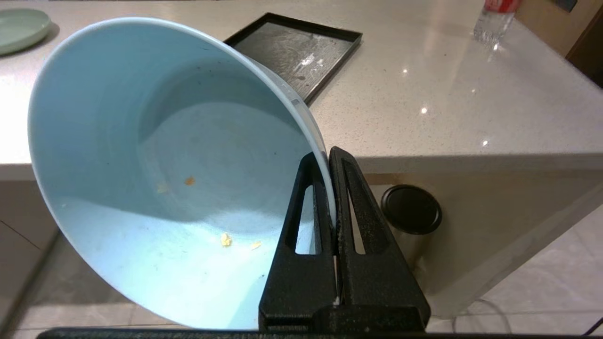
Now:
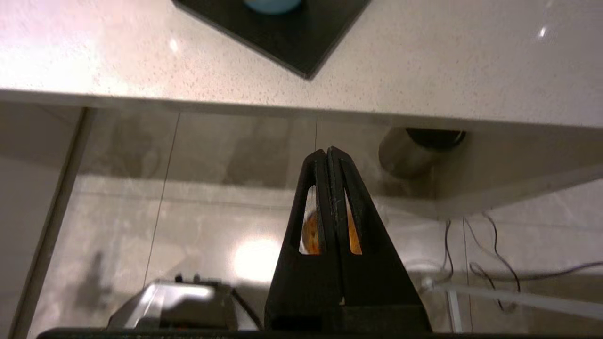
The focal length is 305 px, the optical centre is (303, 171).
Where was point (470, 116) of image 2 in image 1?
[430, 153]
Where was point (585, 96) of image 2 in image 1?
[521, 133]
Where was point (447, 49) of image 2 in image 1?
[397, 109]
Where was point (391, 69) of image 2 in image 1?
[353, 125]
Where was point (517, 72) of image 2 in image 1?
[460, 121]
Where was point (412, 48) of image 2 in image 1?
[368, 110]
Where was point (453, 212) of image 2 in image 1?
[455, 305]
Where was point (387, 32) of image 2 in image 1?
[344, 102]
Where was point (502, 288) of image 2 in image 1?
out of view
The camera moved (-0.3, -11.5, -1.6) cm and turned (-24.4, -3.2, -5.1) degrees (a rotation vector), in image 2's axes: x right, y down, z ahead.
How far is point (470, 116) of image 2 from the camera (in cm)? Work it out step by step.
In image 1: (430, 153)
Lens distortion: small
Corrected for the turn = (430, 153) rotated by (24.4, 3.2, 5.1) degrees = (475, 23)
Disparity in y = 23 − 116 = -93 px
Pixels from centre = 23 − 171 = -148 px
Depth = (focal length × move down − pixels from centre × move ahead) ÷ disparity = (305 × (-11.5) − (-148) × (-1.6)) ÷ (-93) = (-3507.5 − 236.8) ÷ (-93) = -3744.3 ÷ (-93) = 40.3 cm
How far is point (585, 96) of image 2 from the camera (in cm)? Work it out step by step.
In image 1: (521, 133)
Lens distortion: small
Corrected for the turn = (521, 133) rotated by (24.4, 3.2, 5.1) degrees = (594, 5)
Disparity in y = 5 − 96 = -91 px
Pixels from centre = 5 − 171 = -166 px
Depth = (focal length × move down − pixels from centre × move ahead) ÷ disparity = (305 × (-11.5) − (-166) × (-1.6)) ÷ (-91) = (-3507.5 − 265.6) ÷ (-91) = -3773.1 ÷ (-91) = 41.5 cm
